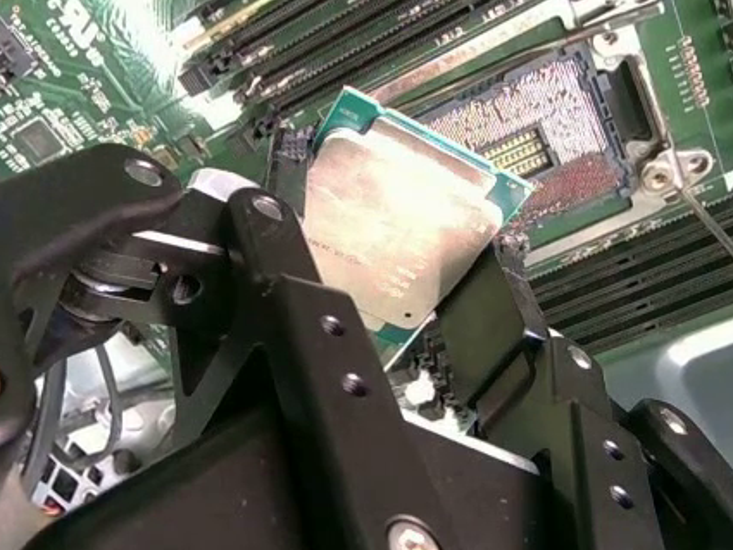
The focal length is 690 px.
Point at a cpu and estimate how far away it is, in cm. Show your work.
Position in the image: (395, 230)
Edge pixels: (313, 152), (463, 276)
Span in pixels = sqrt((463 - 313)^2 + (276 - 152)^2) = 195 px
Physical span: about 4.2 cm
Depth = focal length * physical span / span in pixels = 690 * 4.2 / 195 = 14.9 cm
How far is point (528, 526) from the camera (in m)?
0.08
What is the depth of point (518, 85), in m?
0.19
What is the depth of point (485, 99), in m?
0.19
